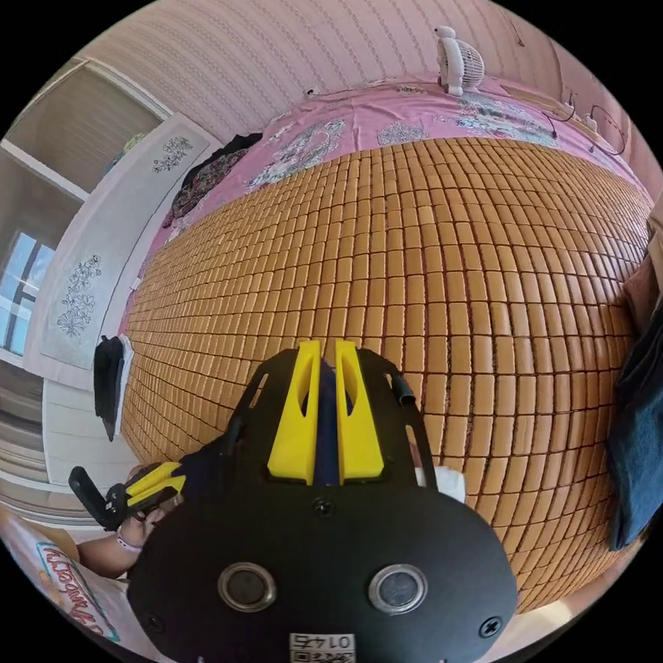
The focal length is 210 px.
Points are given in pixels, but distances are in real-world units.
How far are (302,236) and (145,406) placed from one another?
51.2 cm

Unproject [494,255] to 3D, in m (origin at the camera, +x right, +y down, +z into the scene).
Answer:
(0.175, -0.084, 0.179)

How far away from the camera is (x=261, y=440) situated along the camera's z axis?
6.3cm

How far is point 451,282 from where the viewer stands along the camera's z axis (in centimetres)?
19.2

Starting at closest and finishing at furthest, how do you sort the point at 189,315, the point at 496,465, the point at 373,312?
1. the point at 496,465
2. the point at 373,312
3. the point at 189,315

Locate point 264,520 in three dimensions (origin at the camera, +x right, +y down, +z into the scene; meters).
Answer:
(-0.016, 0.046, 0.037)

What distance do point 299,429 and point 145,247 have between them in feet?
4.015

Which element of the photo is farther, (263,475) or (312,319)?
(312,319)

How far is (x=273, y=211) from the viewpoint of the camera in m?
0.371

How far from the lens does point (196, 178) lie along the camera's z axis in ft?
2.167

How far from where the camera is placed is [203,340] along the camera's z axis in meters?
0.324

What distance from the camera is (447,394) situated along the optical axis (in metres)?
0.162

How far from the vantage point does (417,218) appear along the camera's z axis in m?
0.233

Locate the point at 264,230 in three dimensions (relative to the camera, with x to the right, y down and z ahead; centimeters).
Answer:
(-12.4, -18.8, 35.7)

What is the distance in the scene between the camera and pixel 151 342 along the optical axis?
433 millimetres

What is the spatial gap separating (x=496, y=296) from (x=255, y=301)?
307 millimetres

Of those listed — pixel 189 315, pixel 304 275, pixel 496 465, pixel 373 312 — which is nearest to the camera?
pixel 496 465

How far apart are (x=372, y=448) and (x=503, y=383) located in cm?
15.8

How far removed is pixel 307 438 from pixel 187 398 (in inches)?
13.21

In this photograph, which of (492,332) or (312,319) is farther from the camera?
(312,319)

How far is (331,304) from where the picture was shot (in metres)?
0.247

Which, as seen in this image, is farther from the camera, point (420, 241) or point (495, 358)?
point (420, 241)

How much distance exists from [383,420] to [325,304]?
0.629 feet
